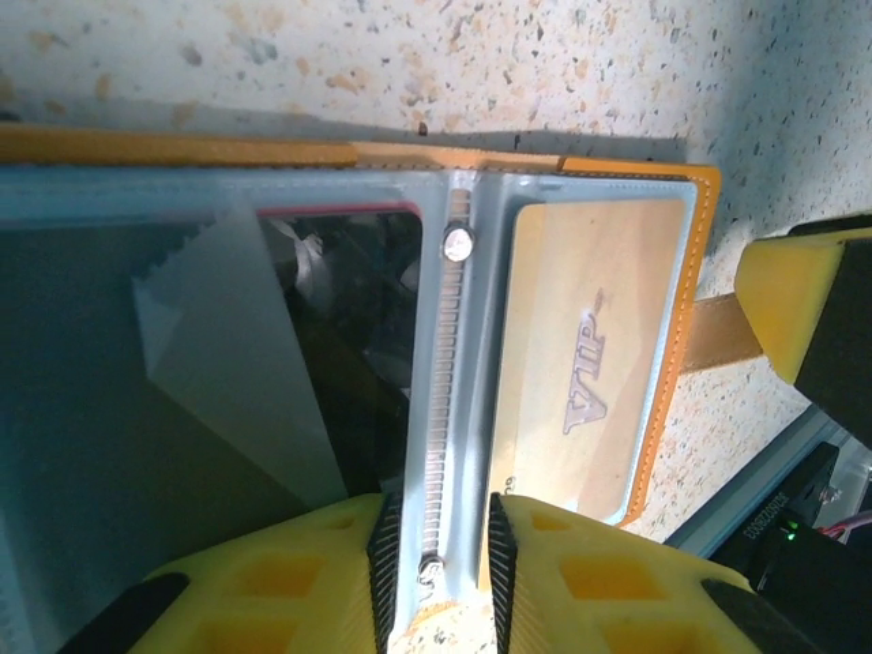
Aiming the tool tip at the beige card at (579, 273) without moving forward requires three centimetres to the right and three centimetres up.
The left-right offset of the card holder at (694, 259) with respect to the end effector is six centimetres to the right.
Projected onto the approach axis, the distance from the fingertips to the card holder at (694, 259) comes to six centimetres.
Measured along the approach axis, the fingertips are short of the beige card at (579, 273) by three centimetres.
